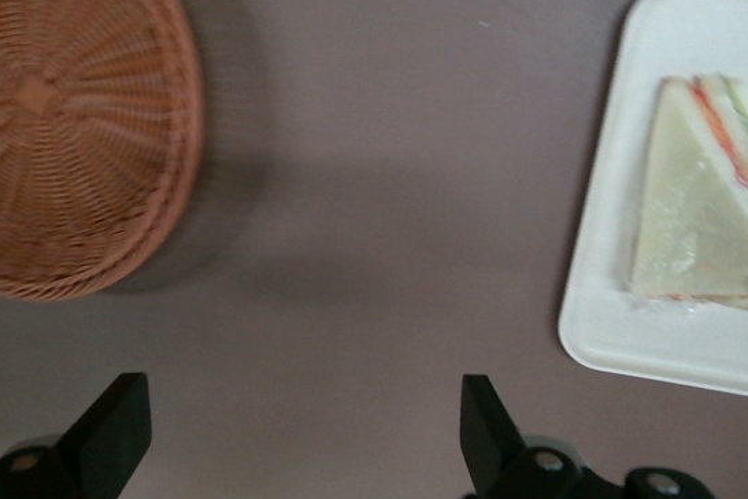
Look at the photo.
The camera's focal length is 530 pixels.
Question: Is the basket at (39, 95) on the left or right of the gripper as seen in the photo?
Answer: left

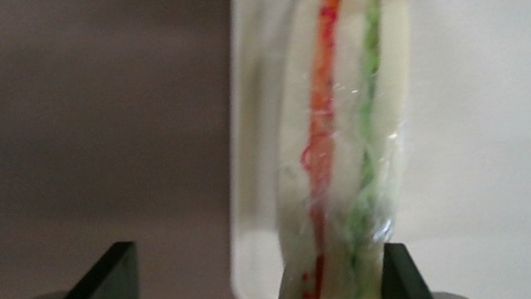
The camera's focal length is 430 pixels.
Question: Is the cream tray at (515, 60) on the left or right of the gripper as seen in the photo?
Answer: right

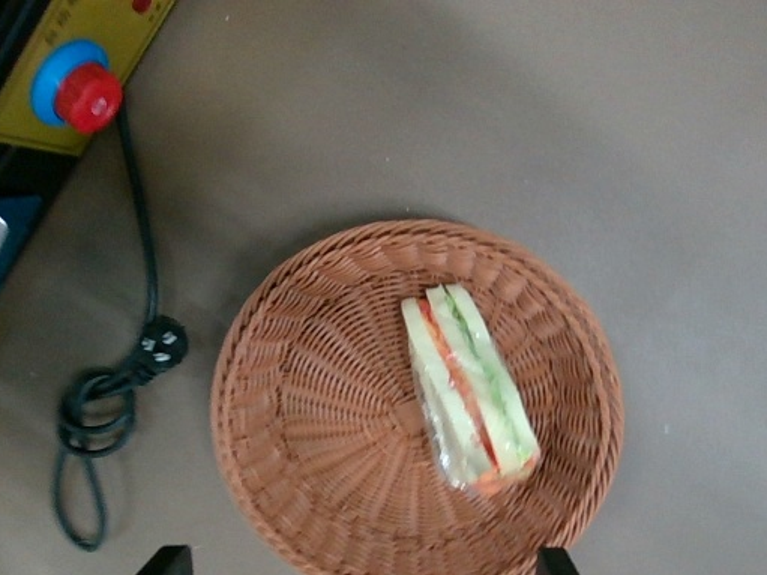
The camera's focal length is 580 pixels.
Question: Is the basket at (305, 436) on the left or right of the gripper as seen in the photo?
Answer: left

